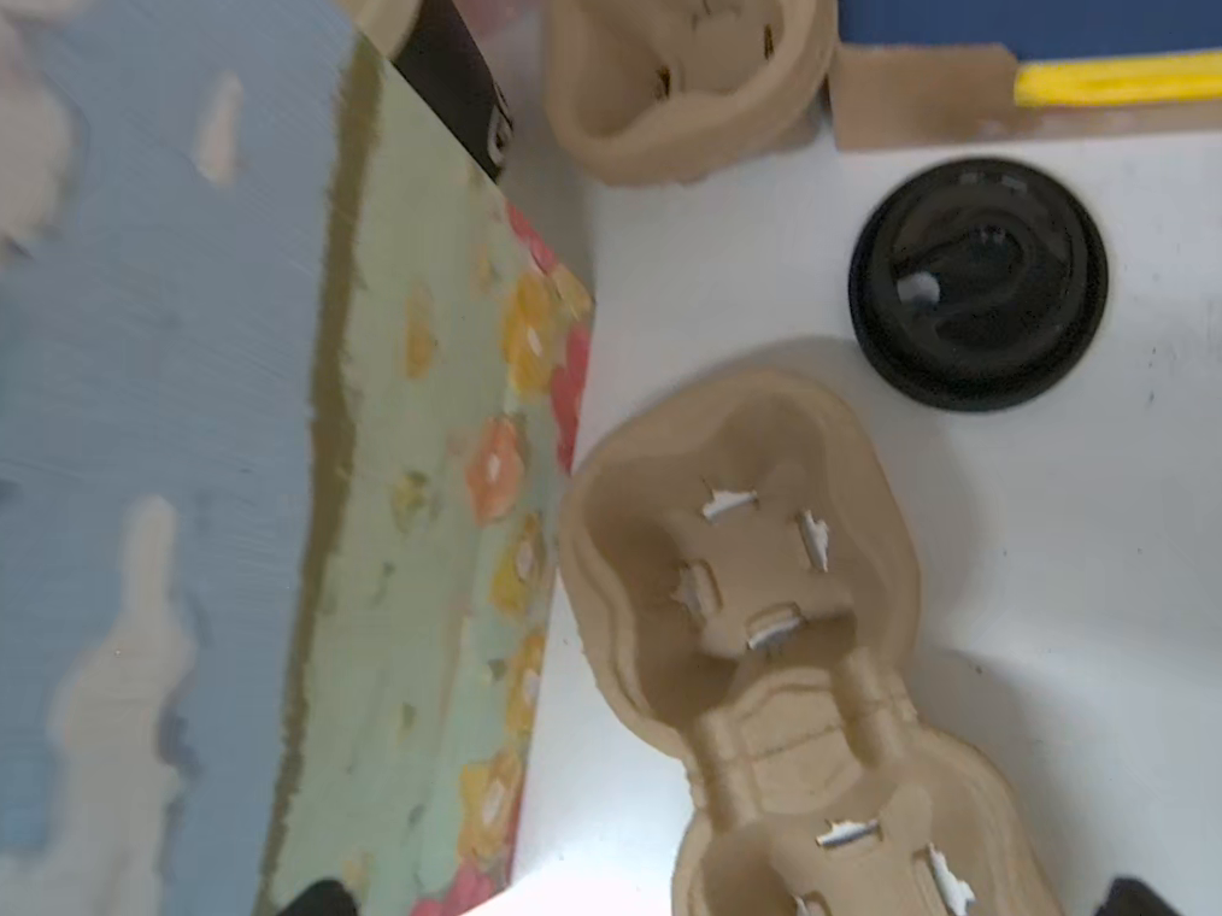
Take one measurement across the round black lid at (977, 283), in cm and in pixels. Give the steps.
True span ≈ 8.4 cm
Endpoints: (977, 158), (977, 410)
Span in the image = 410 - 158 = 252 px
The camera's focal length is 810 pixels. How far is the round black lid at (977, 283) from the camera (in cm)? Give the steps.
Distance = focal length · true span / span in the image = 810 · 8.4 / 252 = 27.0 cm
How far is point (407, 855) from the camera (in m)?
0.231
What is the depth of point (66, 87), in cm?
12.1
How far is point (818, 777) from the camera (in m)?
0.233
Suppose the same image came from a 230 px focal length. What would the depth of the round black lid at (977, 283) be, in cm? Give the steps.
Distance = focal length · true span / span in the image = 230 · 8.4 / 252 = 7.7 cm
